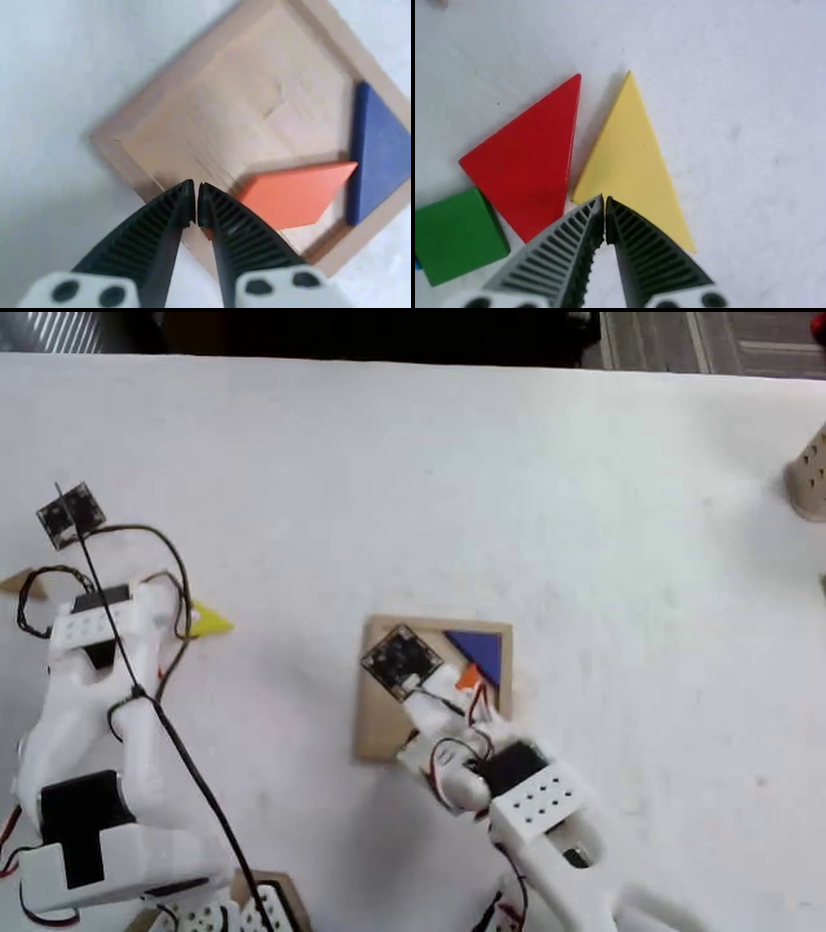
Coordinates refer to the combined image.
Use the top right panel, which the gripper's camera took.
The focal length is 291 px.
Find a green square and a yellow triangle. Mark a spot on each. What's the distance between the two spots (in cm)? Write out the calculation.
Green square: at (453, 234), depth ~ 12.2 cm
Yellow triangle: at (630, 173), depth ~ 13.1 cm
Offset in the image plane ~ 7.8 cm
Depth offset = 13.1 - 12.2 = 0.9 cm
Total distance = sqrt(offset in the image plane**2 + depth offset**2) = sqrt(7.8**2 + 0.9**2) = 7.9 cm
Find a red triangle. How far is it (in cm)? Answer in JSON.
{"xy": [527, 170], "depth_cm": 12.7}
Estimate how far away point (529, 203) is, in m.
0.128
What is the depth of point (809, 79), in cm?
14.5
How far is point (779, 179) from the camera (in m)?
0.148
